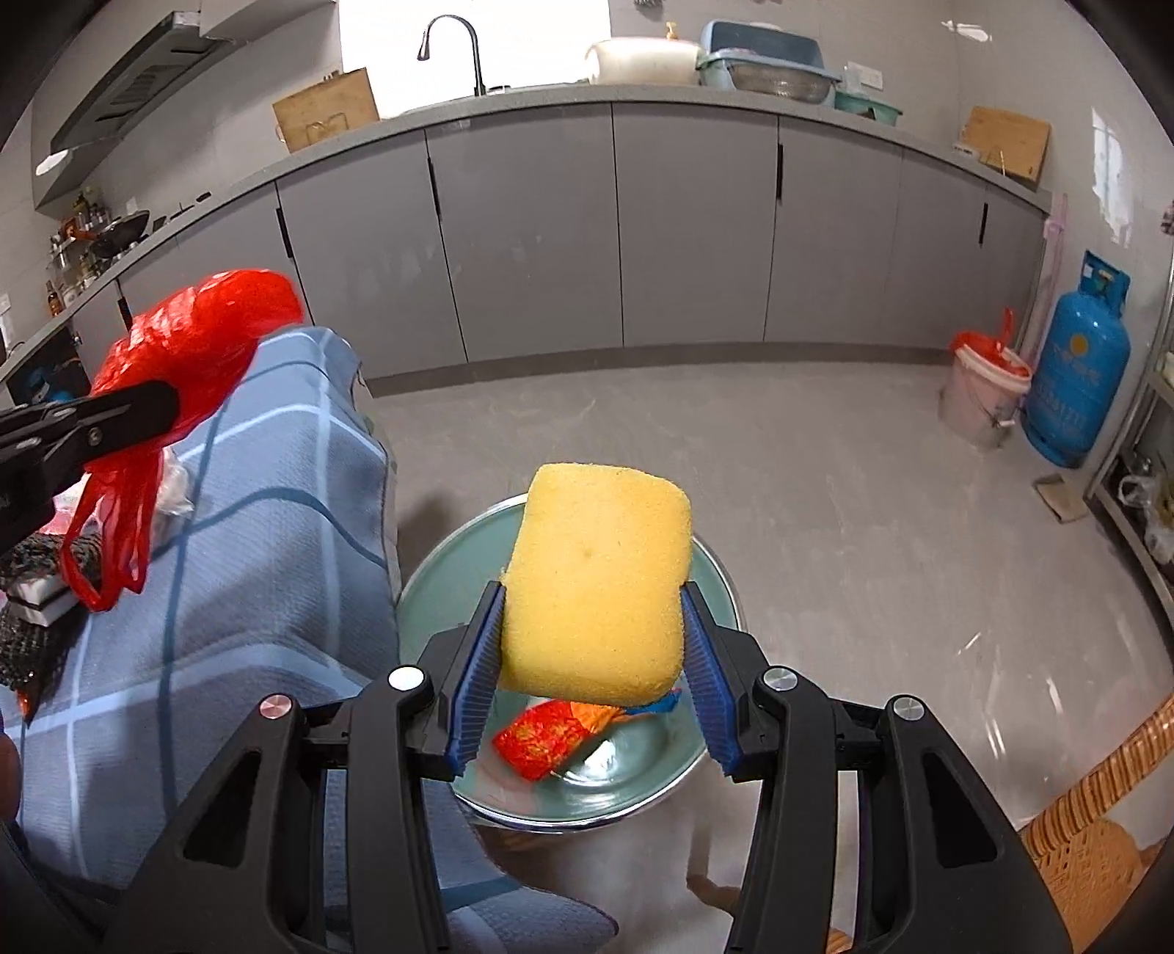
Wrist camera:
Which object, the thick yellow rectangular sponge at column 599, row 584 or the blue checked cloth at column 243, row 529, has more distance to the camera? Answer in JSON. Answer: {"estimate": "blue checked cloth"}
